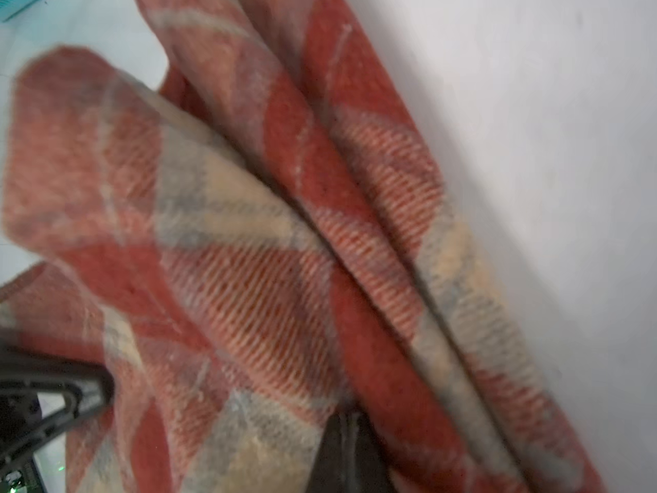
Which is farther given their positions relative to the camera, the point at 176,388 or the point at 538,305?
the point at 176,388

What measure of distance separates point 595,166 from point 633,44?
0.89 inches

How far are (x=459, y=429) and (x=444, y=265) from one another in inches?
1.44

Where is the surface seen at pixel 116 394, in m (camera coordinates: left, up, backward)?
(0.101, -0.066, -0.175)

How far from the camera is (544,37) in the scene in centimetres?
7.1

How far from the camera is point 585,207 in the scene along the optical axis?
7.0cm

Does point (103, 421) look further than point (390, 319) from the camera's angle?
Yes

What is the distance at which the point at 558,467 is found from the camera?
0.246 feet

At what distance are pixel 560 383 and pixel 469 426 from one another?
0.02 m

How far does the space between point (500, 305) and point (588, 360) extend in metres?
0.02

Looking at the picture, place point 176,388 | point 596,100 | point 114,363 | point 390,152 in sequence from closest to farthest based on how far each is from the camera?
point 596,100 → point 390,152 → point 176,388 → point 114,363

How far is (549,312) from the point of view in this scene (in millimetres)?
76

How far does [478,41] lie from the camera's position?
0.261ft

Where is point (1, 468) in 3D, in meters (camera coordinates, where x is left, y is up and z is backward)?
(0.146, -0.093, -0.168)

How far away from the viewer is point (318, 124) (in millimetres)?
92

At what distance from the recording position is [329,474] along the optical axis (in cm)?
7.3

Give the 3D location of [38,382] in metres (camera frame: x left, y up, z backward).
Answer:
(0.133, -0.058, -0.170)

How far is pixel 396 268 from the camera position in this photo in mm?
87

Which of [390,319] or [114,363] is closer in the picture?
[390,319]

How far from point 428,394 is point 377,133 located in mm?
62

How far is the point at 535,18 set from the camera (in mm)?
72

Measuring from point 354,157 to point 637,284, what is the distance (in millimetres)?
67

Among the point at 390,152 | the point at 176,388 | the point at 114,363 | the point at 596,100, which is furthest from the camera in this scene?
the point at 114,363
